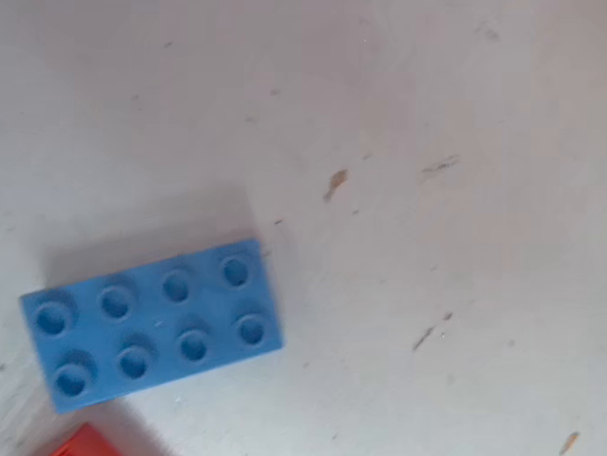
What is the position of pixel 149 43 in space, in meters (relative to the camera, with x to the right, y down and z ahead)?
(-0.042, -0.049, 0.198)

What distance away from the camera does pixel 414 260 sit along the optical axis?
20.0 cm

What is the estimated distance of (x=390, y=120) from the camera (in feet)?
0.658

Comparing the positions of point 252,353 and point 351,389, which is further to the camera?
point 351,389

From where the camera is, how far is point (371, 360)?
0.199 metres

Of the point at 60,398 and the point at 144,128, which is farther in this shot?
the point at 144,128

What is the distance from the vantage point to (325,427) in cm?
19.9

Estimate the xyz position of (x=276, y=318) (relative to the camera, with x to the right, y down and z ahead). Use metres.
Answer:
(-0.006, 0.025, 0.180)

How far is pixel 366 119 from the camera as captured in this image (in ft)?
0.657

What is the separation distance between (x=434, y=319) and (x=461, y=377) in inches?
0.87

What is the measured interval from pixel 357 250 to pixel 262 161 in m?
0.040

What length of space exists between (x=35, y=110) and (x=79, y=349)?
66 mm

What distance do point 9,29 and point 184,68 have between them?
4.6 centimetres

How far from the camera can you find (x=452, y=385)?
0.201 m

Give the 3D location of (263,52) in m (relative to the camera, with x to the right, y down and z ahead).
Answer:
(-0.010, -0.049, 0.199)

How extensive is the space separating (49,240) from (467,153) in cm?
13.2

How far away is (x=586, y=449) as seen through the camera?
202 millimetres

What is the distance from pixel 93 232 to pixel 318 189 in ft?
0.224

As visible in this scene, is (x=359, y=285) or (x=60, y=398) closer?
(x=60, y=398)

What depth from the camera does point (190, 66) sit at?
19.8 cm

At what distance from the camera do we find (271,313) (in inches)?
7.07
